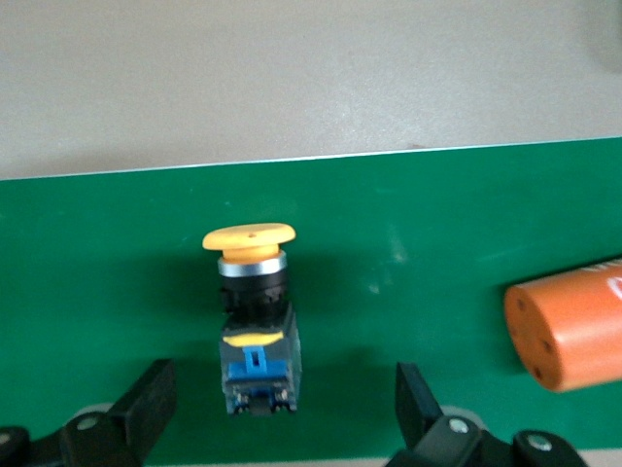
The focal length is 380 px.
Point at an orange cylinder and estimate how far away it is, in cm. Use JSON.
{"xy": [562, 316], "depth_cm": 14.4}
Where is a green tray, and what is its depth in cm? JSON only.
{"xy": [411, 245], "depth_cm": 17.4}
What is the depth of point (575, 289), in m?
0.151
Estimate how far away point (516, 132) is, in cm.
23.6
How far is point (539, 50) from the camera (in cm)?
23.1
